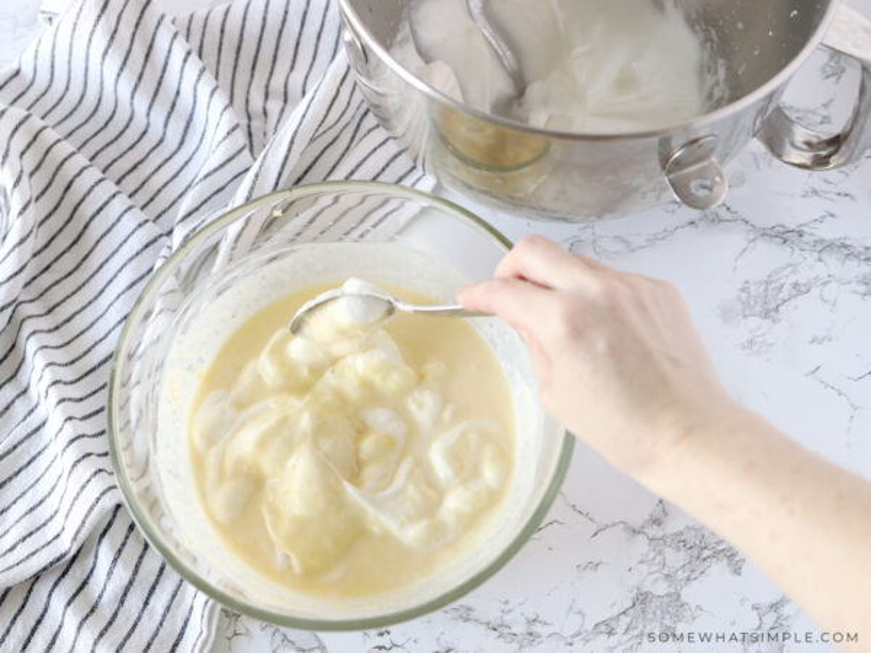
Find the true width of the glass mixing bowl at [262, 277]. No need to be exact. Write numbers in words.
twenty-four centimetres
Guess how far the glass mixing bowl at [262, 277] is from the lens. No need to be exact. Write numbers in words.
eighty centimetres
